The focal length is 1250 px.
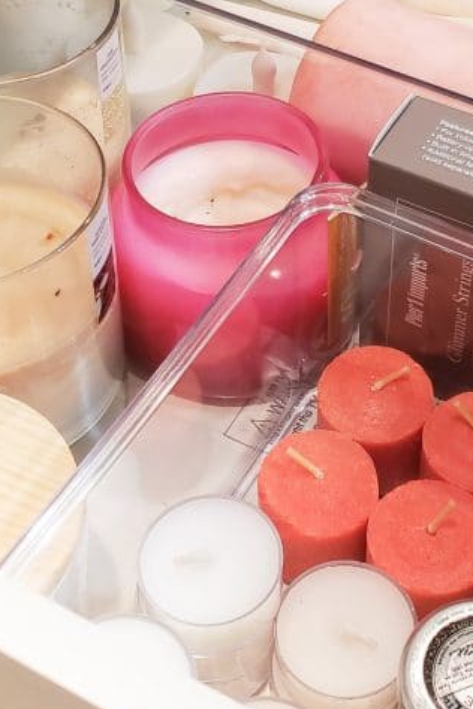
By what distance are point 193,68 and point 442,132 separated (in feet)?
0.64

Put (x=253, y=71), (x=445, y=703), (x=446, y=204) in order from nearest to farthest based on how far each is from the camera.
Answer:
(x=445, y=703) < (x=446, y=204) < (x=253, y=71)

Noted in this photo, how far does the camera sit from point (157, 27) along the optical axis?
0.72m

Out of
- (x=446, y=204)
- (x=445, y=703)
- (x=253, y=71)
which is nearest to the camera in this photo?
(x=445, y=703)

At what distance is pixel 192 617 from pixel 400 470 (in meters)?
0.13

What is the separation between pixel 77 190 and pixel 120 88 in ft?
0.32

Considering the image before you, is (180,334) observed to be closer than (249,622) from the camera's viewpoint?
No

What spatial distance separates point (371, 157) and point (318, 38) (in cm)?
14

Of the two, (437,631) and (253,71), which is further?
(253,71)

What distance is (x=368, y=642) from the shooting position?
1.72ft

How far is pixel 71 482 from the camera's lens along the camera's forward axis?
50 cm

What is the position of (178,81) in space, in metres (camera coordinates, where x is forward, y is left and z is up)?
(0.71, 0.03, 0.16)

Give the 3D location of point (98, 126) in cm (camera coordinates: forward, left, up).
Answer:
(65, 7, 12)

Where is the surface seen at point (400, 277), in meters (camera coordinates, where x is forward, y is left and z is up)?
(0.61, -0.08, 0.04)

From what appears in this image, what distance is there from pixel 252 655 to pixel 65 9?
0.35 meters

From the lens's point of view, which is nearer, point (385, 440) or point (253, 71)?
point (385, 440)

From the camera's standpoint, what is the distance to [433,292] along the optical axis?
0.60 m

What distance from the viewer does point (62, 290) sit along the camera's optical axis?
558 millimetres

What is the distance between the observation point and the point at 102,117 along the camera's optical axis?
2.16 ft

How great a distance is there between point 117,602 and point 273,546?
7cm

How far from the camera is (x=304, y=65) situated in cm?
67

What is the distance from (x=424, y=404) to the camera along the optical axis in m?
0.60

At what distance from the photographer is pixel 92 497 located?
0.55 meters
